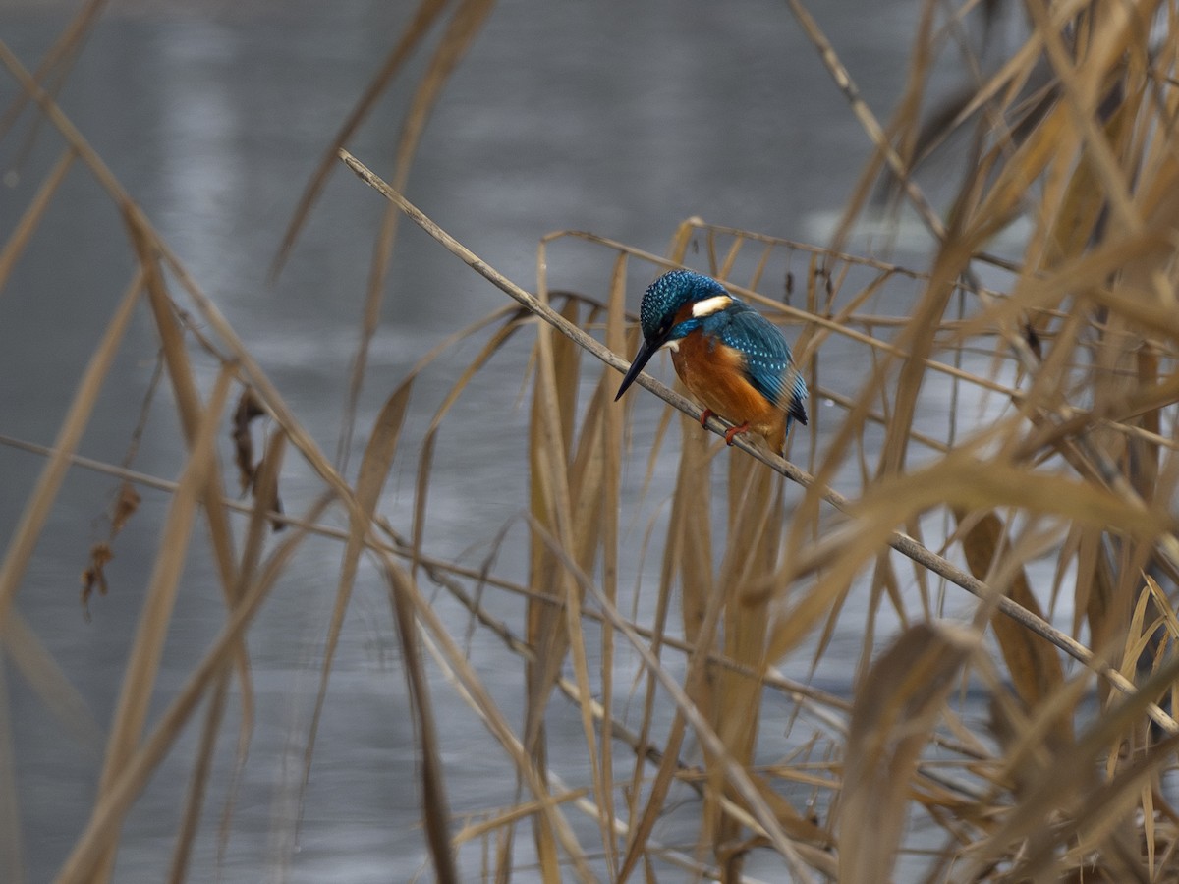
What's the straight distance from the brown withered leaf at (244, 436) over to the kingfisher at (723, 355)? It comes to 26.6 cm.
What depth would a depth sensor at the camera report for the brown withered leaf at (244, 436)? 103.0 cm.
